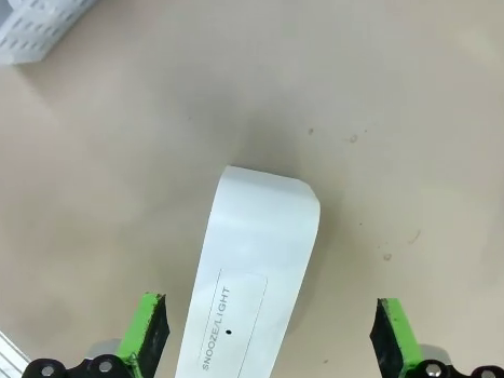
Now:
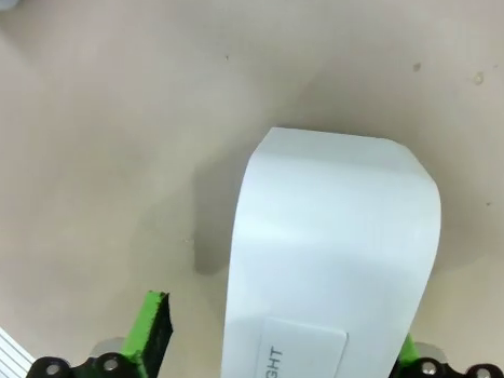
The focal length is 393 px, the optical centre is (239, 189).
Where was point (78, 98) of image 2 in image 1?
[84, 136]
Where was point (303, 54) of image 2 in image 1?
[240, 121]
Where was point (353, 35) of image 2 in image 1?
[272, 110]
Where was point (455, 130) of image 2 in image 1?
[337, 172]
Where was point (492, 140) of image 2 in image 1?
[363, 180]
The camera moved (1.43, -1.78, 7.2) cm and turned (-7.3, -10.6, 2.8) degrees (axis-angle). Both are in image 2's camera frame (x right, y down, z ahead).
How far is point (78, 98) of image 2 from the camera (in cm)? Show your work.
In image 1: (84, 136)
Lens distortion: too large to triangulate
Depth by eye ≈ 14.7 cm
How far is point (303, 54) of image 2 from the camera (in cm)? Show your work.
In image 1: (240, 121)
Lens distortion: too large to triangulate
Depth by eye ≈ 12.5 cm
